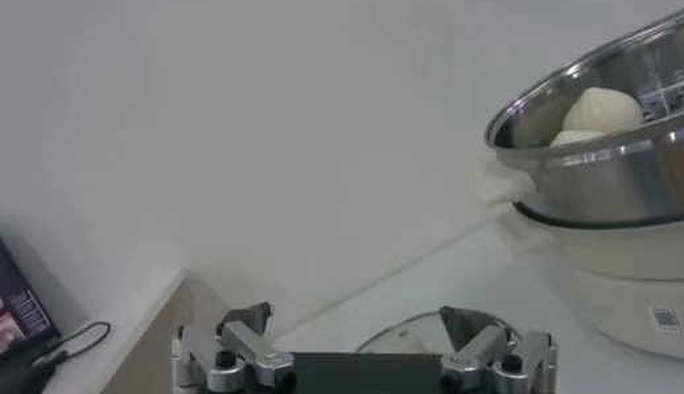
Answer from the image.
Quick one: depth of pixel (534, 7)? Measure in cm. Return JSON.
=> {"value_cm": 66.0}
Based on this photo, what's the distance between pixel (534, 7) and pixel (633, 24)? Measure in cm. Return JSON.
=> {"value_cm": 15.6}
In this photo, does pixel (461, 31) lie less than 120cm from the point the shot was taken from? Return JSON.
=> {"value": true}
